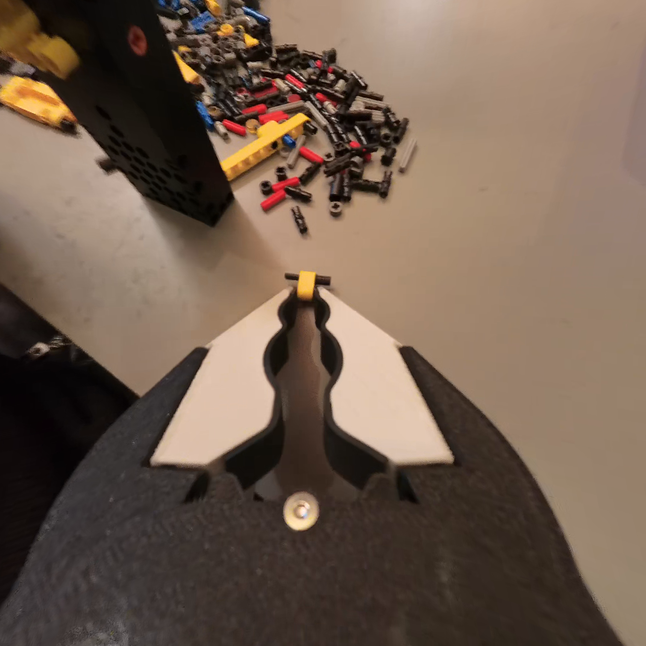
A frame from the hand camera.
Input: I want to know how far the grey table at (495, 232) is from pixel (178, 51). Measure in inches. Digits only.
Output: 9.7
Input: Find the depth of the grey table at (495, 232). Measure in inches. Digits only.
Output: 6.6
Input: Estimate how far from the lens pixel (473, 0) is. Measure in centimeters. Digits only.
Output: 22.6
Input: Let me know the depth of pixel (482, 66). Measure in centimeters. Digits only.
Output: 20.5
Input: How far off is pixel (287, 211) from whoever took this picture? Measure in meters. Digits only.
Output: 0.173
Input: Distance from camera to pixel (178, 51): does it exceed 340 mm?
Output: nope
